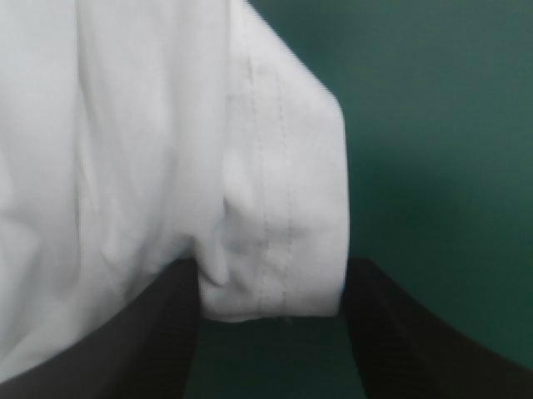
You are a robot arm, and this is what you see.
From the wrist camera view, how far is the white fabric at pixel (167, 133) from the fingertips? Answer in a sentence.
The separation between the fingertips and the white fabric at pixel (167, 133) measures 54 mm.
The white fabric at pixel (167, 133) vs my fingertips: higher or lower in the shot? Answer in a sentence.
The white fabric at pixel (167, 133) is higher in the shot.
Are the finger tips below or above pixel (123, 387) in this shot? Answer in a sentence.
The finger tips appear above pixel (123, 387) in the shot.
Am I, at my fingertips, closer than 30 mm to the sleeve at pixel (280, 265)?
Yes.
